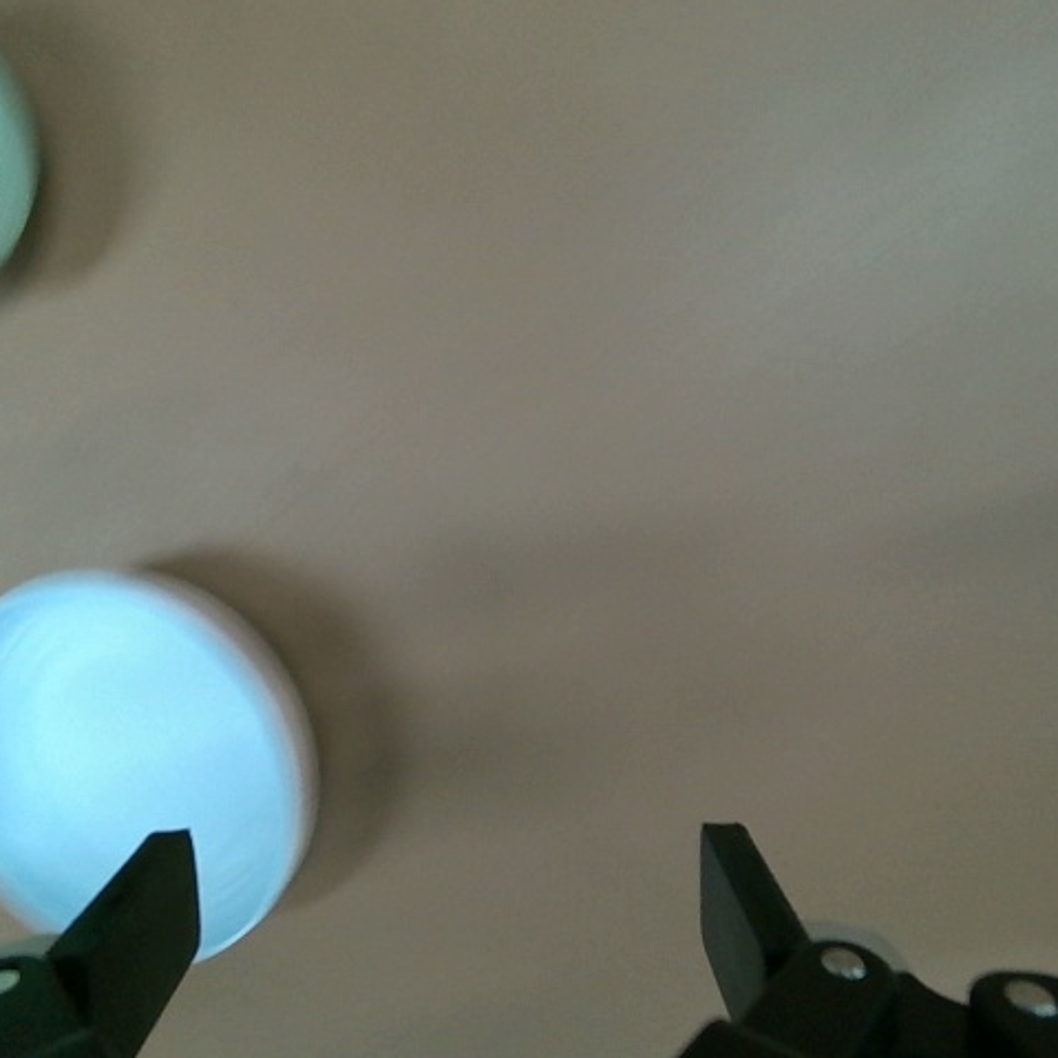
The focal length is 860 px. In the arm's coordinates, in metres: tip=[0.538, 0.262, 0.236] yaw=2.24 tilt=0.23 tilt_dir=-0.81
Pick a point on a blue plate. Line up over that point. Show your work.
Blue plate: pixel (104, 760)
Going straight down, the gripper lands at: (595, 593)
Error right in the picture: about -0.238 m
Error up in the picture: about -0.088 m
Picture right, in the arm's axes = (cos(yaw), sin(yaw)) = (cos(2.24), sin(2.24)) = (-0.620, 0.784)
Picture up, in the arm's axes = (-sin(yaw), cos(yaw)) = (-0.784, -0.620)
Move = error right * picture right + error up * picture up = -0.238 * (-0.620, 0.784) + (-0.088) * (-0.784, -0.620) = (0.217, -0.132) m
New position = tip + move = (0.538, 0.262) + (0.217, -0.132) = (0.755, 0.130) m
Length of the move = sqrt(0.217^2 + (-0.132)^2) = 0.254 m
Already lined up (within 0.02 m)? 0.254 >= 0.02, so no
